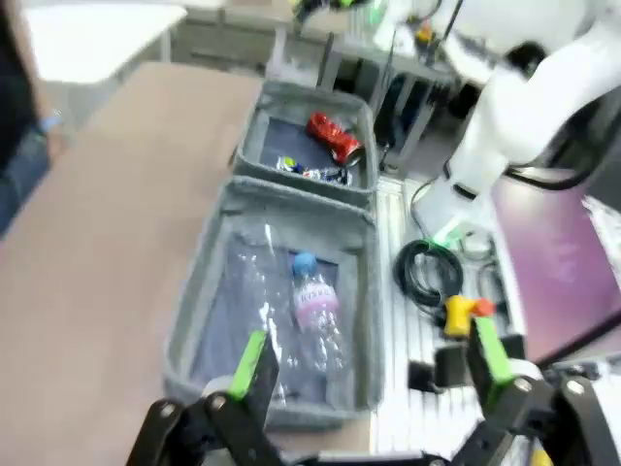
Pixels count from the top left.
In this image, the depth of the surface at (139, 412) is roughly 0.34 metres.
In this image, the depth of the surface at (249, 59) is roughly 2.51 metres.
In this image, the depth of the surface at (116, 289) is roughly 0.42 metres.
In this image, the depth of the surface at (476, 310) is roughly 0.60 metres.
